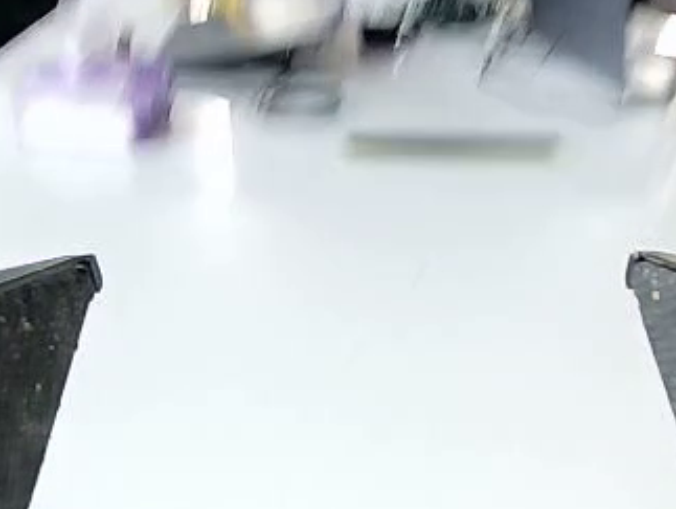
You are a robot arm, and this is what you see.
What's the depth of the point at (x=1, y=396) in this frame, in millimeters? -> 76 mm
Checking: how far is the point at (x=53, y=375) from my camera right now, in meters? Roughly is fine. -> 0.09 m
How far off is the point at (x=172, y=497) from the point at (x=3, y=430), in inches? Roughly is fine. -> 9 in
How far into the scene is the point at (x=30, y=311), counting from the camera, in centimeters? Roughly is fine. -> 8 cm
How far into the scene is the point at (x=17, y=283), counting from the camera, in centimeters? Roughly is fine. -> 8 cm
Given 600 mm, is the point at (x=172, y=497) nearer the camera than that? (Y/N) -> Y
